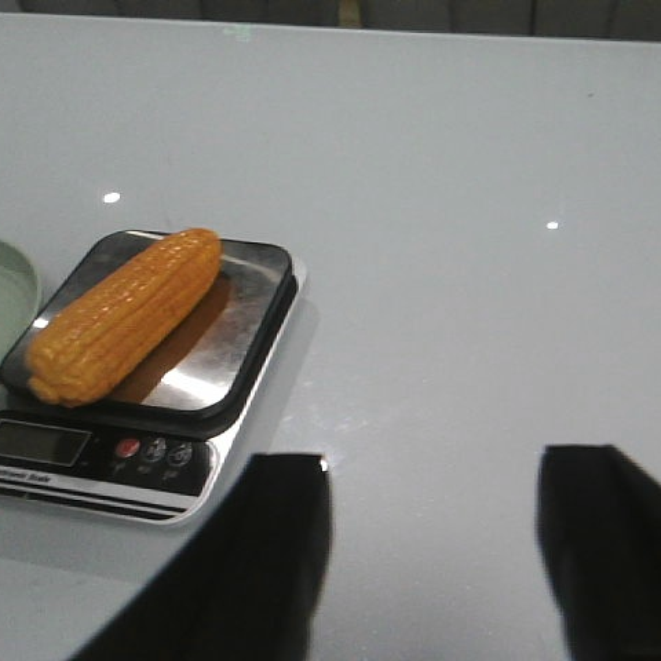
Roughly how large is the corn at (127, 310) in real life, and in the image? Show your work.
Real size ~ 13.1 cm
Edges: (37, 396), (212, 232)
Size in pixels = sqrt((212 - 37)**2 + (396 - 232)**2) = 240 px
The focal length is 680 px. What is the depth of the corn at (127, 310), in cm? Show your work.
Depth = focal length * real size / size in pixels = 680 * 13.1 / 240 = 37.1 cm
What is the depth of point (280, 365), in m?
0.42
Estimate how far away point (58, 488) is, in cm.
34.0
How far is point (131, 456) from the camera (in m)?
0.35
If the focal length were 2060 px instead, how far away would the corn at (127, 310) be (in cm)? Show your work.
Depth = focal length * real size / size in pixels = 2060 * 13.1 / 240 = 112.4 cm
